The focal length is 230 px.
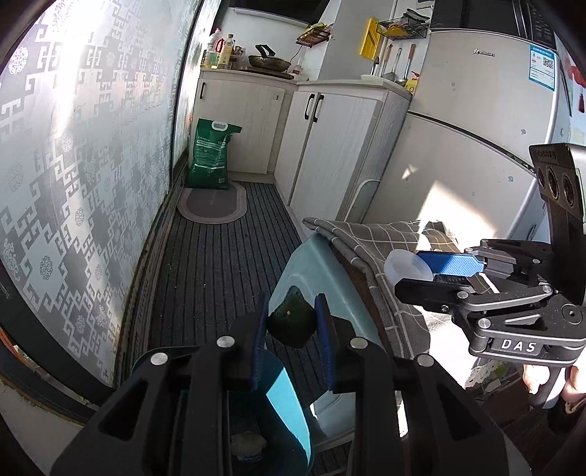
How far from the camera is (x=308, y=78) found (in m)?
1.27

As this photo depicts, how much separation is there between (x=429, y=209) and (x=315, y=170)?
1.763 feet

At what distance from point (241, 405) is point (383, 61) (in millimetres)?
1834

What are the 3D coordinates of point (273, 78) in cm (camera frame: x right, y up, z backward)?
(-10.5, 96.7, -107.0)

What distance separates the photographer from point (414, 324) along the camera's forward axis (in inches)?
6.30

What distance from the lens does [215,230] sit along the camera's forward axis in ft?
3.15

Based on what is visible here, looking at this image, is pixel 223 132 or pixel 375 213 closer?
pixel 375 213

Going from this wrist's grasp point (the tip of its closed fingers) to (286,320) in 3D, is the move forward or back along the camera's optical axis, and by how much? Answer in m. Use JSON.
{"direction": "back", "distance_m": 0.026}

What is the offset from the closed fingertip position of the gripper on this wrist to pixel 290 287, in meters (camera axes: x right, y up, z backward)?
(0.001, -0.034, -0.203)

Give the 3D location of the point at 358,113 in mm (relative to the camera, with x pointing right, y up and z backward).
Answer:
(209, 395, -588)

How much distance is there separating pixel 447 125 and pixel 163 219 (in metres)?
0.97

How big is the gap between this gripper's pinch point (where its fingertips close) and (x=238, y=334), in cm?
5.1

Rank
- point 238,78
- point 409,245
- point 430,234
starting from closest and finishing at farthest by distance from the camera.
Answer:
point 409,245 → point 430,234 → point 238,78

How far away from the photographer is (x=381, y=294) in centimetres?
18.0

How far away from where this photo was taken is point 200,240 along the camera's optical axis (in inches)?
34.58

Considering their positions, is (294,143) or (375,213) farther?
(294,143)

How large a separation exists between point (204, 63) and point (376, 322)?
145.0 centimetres

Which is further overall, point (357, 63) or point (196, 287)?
point (357, 63)

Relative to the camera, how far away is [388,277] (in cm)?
14.5

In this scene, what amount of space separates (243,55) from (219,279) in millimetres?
1522

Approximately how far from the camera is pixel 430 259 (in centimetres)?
15.3

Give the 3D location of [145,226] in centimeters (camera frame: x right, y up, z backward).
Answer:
(-45.4, 5.1, -59.9)

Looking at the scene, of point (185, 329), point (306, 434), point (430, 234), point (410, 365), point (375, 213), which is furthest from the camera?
point (375, 213)

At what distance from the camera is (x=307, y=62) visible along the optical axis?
1290mm

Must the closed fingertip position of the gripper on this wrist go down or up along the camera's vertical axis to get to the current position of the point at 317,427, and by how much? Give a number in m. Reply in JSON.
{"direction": "down", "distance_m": 0.218}

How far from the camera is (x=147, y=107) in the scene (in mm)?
419

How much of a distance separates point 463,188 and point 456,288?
0.38m
